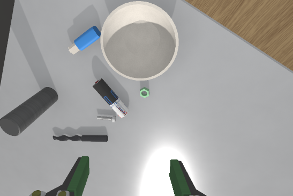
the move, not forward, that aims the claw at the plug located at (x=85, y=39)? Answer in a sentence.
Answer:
To line the gripper up with the plug located at (x=85, y=39), it should move 59 millimeters left and 101 millimeters up.
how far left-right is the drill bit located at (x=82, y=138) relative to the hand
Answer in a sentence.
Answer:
With respect to the gripper tips, the lateral displacement of the drill bit located at (x=82, y=138) is 87 millimeters left.
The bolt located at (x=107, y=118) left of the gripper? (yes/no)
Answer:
yes
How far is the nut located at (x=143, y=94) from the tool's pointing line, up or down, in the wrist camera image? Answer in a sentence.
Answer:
The gripper's vertical error to the nut located at (x=143, y=94), expressed in its own frame, is 24 millimeters up.
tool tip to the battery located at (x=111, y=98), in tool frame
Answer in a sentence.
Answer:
Along the gripper's own axes, the battery located at (x=111, y=98) is offset from the fingertips by 29 millimeters left, 20 millimeters up and 122 millimeters forward.
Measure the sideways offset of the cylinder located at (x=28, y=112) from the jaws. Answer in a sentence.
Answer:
I need to move sideways to line up with the cylinder located at (x=28, y=112), and the move is 140 millimeters left.
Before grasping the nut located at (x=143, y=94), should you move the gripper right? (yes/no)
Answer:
yes
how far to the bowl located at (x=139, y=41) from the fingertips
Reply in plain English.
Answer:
Distance from the fingertips to the bowl located at (x=139, y=41): 147 millimeters.
